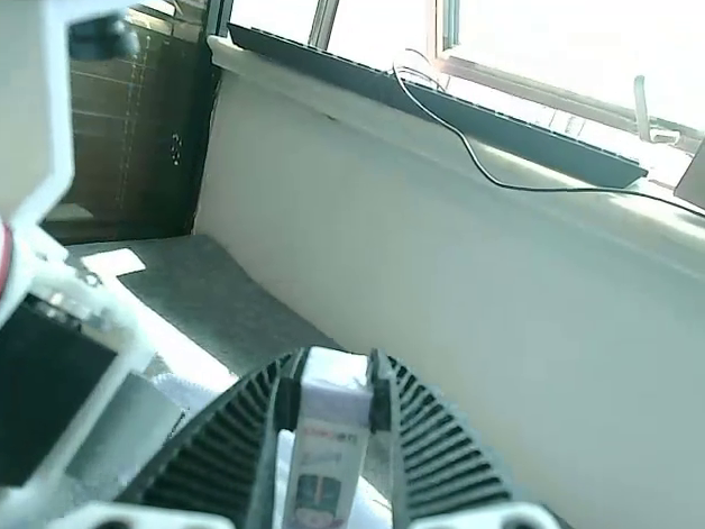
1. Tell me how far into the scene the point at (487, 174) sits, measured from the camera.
39.0 centimetres
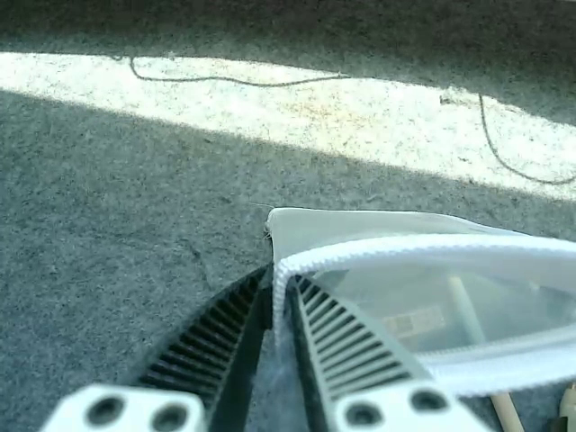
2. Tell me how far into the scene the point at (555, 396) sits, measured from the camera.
27.5 centimetres
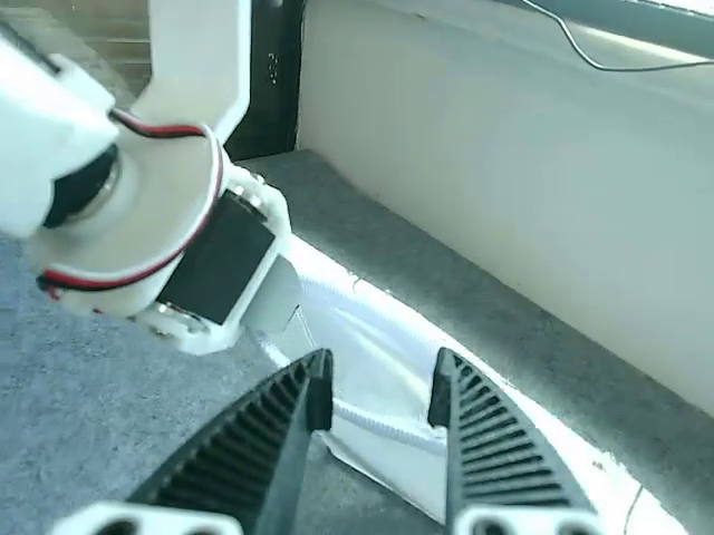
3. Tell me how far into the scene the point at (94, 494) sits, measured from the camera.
31.6 centimetres
